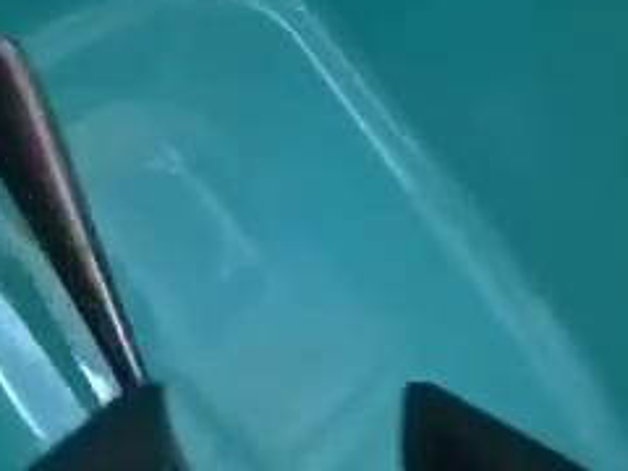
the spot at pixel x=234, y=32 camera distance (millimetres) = 257
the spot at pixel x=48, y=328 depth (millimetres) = 212
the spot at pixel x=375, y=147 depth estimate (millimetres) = 260
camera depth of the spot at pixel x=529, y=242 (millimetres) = 249
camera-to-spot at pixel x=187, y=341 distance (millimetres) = 226
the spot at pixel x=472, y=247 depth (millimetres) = 258
